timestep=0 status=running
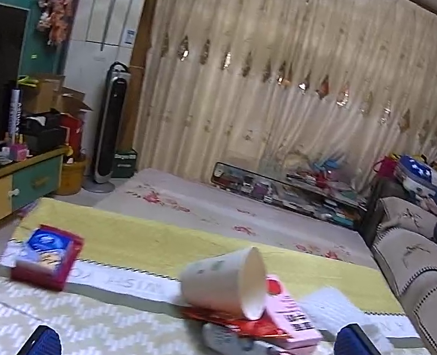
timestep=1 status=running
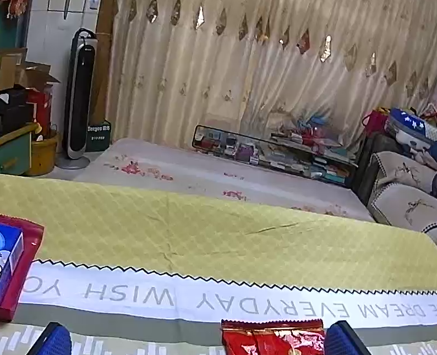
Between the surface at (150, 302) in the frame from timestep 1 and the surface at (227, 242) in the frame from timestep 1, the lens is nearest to the surface at (150, 302) in the frame from timestep 1.
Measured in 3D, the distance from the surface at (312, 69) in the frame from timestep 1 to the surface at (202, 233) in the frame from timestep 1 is 2.60m.
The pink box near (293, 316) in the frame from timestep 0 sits 0.36m from the camera.
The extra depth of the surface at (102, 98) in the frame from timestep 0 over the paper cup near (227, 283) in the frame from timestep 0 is 2.09m.
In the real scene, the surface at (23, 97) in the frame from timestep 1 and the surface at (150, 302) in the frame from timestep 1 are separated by 1.98m, point to point.
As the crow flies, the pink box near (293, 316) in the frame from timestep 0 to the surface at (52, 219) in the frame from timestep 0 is 0.36m.
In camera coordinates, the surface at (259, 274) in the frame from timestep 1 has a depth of 0.29m.
